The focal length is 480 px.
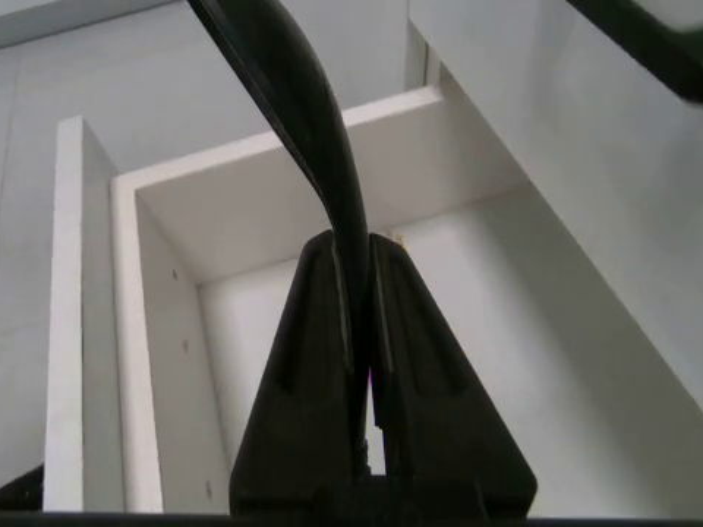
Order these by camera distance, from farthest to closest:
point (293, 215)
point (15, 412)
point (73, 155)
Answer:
point (15, 412)
point (293, 215)
point (73, 155)

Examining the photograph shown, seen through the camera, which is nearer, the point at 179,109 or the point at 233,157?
the point at 233,157

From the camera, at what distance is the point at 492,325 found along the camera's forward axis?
15.10 inches

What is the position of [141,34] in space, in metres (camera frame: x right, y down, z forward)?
(-0.584, -0.637, 1.277)

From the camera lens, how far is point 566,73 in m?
0.184

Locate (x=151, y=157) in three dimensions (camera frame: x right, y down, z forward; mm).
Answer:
(-442, -235, 1022)

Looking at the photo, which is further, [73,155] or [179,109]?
[179,109]

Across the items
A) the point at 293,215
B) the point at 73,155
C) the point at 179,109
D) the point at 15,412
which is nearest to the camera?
the point at 73,155

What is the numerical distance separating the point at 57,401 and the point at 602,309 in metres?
0.371

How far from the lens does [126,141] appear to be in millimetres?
1062

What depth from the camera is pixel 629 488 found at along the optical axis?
1.031ft

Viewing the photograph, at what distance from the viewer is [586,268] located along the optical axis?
0.402 m

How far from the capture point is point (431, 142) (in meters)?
0.365

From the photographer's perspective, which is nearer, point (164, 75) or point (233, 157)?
point (233, 157)

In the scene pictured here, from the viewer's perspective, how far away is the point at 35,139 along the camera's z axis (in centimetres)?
110.6

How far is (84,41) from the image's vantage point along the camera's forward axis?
1.298 meters

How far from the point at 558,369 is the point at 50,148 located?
1.185m

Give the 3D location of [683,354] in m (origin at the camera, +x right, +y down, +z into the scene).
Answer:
(0.115, 0.032, 0.173)

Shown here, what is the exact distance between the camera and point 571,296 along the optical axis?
0.389 metres

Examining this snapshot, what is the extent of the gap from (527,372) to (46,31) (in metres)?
1.542

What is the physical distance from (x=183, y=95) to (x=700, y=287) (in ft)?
3.824

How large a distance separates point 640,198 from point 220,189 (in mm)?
255

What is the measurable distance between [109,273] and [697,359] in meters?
0.280
